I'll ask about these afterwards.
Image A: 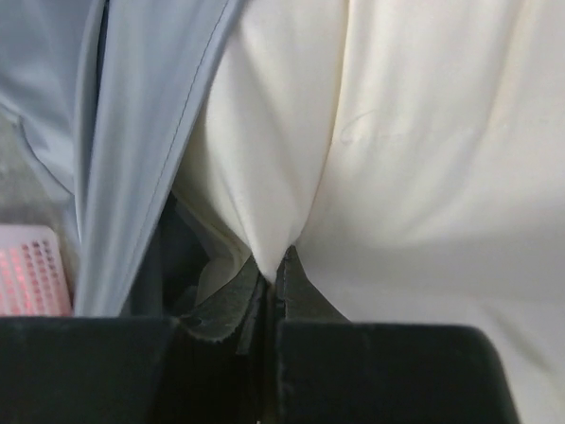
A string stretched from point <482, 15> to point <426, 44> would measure 29mm.
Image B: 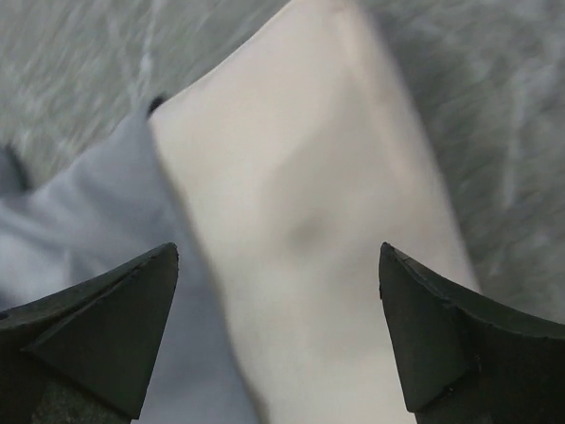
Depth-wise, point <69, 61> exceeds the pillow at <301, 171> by 222mm.
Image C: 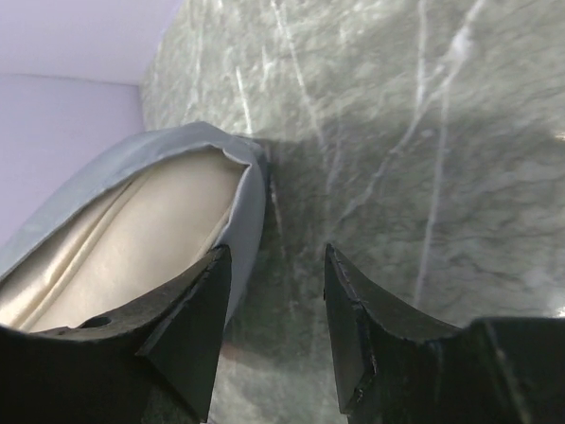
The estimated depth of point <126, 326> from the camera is 70mm.
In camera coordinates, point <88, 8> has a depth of 562mm.
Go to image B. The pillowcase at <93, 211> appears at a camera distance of 270mm.
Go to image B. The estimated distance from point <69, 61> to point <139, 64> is 111mm.
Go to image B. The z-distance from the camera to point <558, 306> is 214mm.
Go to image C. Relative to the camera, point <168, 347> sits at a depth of 77mm.
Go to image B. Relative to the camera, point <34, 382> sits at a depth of 69mm.
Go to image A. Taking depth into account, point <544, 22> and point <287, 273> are 181mm apart.
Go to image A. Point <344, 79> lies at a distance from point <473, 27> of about 67mm.
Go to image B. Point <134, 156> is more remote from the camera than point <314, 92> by 66mm.
